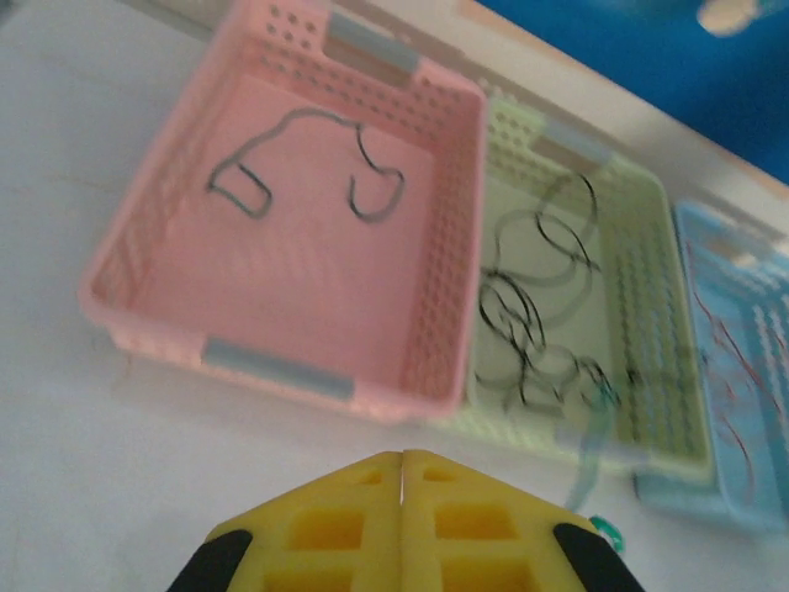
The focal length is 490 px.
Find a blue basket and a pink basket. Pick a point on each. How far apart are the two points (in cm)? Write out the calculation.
Blue basket: pixel (737, 278), depth ≈ 54.8 cm
Pink basket: pixel (313, 299), depth ≈ 36.1 cm
Difference in the image plane ≈ 45.2 cm
Depth difference = 54.8 − 36.1 = 18.7 cm
Total distance = √(difference in the image plane² + depth difference²) = √(45.2² + 18.7²) = 48.9 cm
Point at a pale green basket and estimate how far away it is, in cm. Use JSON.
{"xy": [631, 326], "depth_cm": 45.7}
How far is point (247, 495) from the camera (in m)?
0.294
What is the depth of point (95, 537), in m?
0.257
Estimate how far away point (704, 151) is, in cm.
47.8
